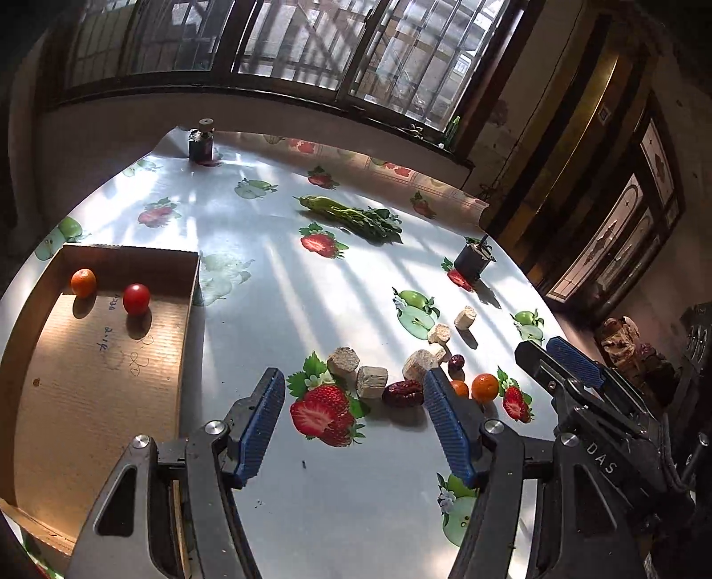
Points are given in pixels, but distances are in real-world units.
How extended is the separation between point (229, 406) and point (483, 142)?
1.550m

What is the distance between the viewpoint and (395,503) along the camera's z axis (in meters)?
0.181

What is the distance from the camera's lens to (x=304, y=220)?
0.432 m

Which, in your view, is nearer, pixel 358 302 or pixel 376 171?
pixel 358 302

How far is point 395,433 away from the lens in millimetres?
232

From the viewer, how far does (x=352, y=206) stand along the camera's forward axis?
0.529 meters

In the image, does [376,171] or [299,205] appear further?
[376,171]

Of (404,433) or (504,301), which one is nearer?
(404,433)

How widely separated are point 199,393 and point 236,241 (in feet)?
0.705

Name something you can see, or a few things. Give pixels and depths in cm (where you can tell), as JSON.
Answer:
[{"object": "cardboard box", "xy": [89, 379]}, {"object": "red tomato", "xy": [136, 299], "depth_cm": 19.6}]

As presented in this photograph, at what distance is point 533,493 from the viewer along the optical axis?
21.1 centimetres

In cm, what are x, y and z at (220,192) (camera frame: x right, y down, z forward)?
(-23.5, -18.9, 41.0)

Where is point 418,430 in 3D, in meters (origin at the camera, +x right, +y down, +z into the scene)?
(0.062, 0.127, 0.241)

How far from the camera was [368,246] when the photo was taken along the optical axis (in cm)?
44.2

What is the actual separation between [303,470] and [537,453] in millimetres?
179

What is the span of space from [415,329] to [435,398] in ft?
0.822

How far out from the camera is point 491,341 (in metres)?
0.383

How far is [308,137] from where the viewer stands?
1058 mm
